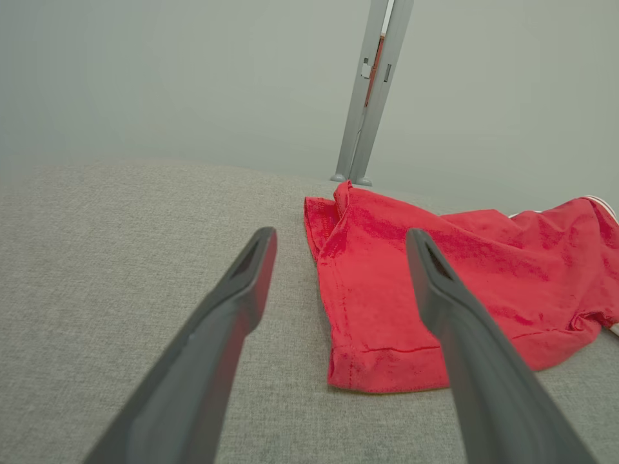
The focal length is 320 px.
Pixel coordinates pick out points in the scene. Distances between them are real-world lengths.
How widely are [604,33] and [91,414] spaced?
3.275 ft

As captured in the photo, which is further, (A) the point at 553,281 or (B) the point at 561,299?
(A) the point at 553,281

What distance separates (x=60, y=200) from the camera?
305mm

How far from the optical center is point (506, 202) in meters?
0.83

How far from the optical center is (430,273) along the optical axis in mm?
83

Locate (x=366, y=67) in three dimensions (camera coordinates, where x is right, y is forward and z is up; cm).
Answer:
(11.7, 62.6, 33.7)

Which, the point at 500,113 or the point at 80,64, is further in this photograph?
the point at 500,113

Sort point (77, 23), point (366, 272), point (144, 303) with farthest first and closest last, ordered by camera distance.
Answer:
1. point (77, 23)
2. point (366, 272)
3. point (144, 303)

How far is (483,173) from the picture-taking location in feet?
2.55

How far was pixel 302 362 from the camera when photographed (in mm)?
200

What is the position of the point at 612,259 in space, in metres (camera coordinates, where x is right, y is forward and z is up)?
(0.337, 0.319, -0.031)

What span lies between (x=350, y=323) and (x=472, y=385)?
0.15 metres

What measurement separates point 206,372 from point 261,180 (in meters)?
0.35

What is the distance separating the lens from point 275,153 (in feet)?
2.38

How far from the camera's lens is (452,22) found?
0.58 m

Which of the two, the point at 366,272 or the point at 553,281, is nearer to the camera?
the point at 366,272

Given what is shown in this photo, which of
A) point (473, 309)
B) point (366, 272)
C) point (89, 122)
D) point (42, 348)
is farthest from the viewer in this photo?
point (89, 122)

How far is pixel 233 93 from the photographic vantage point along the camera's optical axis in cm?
64.8

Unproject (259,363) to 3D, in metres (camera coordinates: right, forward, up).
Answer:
(-0.030, 0.196, -0.080)

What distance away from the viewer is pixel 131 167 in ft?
1.25

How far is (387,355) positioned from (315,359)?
4.5 centimetres

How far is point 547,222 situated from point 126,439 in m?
0.42

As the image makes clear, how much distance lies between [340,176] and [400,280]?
545mm
